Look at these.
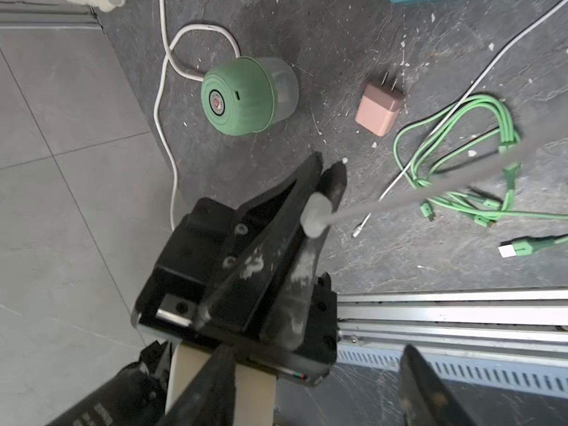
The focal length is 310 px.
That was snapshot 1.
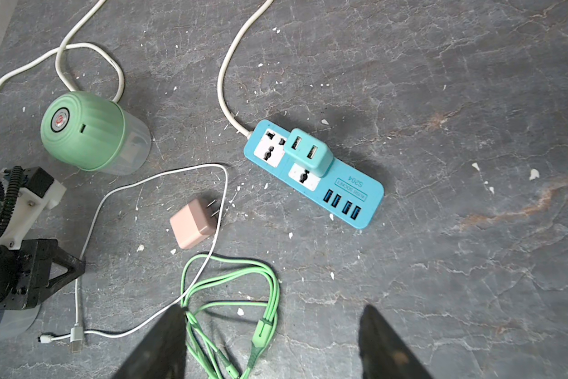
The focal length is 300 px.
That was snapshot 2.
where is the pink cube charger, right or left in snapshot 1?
Right.
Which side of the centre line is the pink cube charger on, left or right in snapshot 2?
Left.
